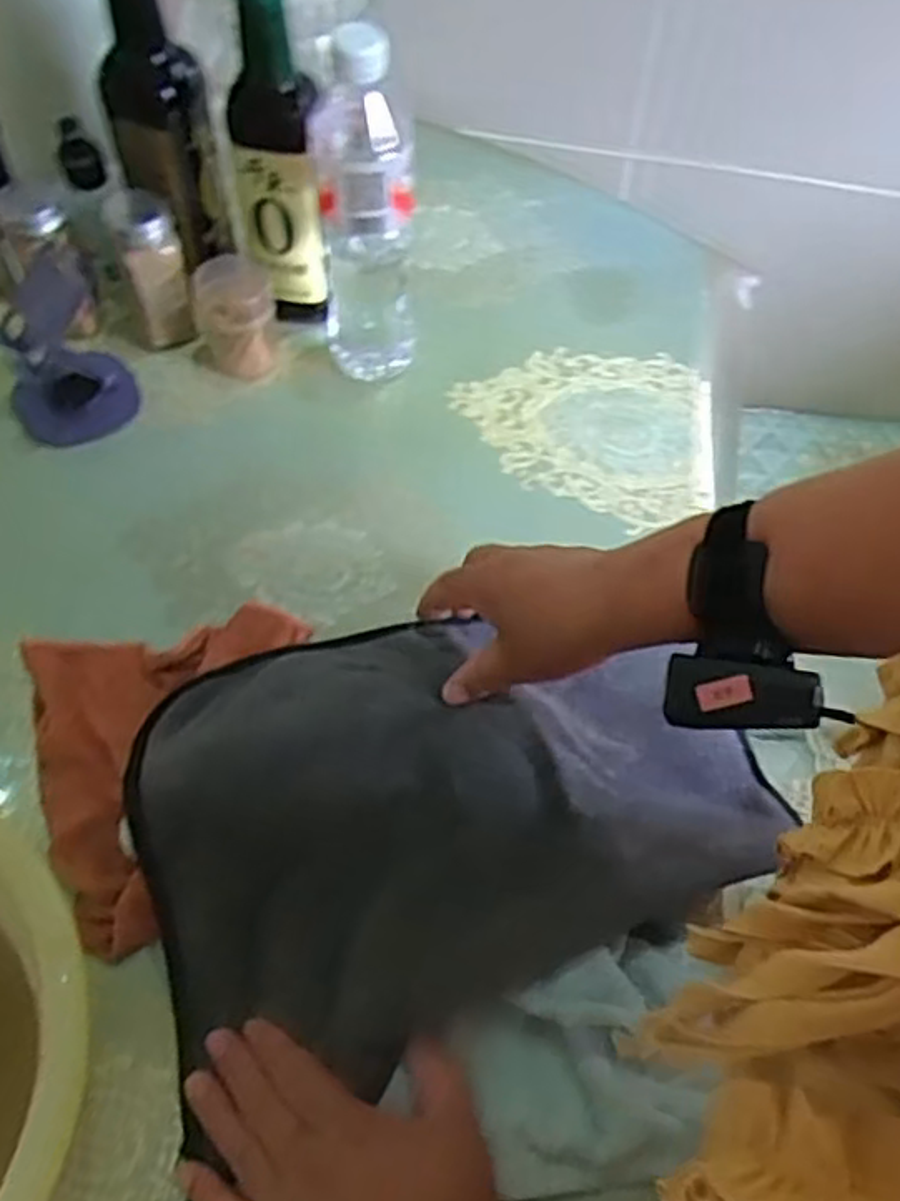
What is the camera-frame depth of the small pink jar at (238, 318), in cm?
72.8
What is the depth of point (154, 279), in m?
0.705
